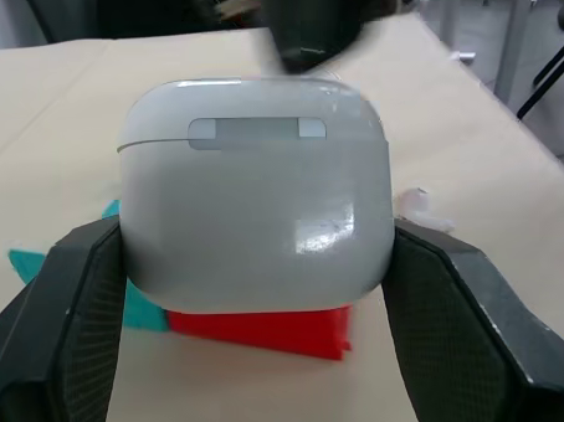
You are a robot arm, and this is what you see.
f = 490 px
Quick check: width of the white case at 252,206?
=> 5.0 centimeters
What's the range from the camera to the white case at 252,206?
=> The camera is 8.7 centimeters from the white case at 252,206.
